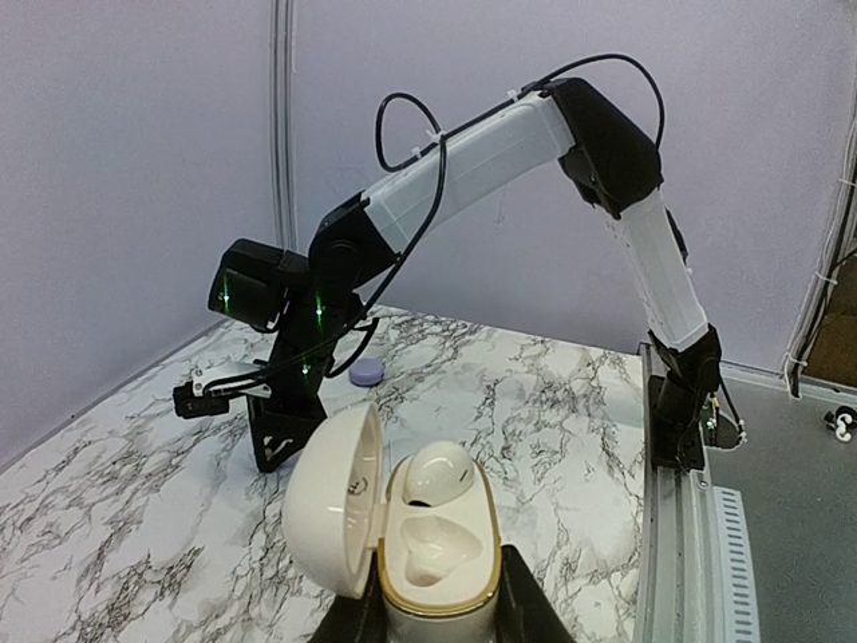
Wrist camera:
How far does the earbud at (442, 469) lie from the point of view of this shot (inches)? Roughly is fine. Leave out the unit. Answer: 4
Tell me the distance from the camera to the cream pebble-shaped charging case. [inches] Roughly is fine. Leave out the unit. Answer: 3
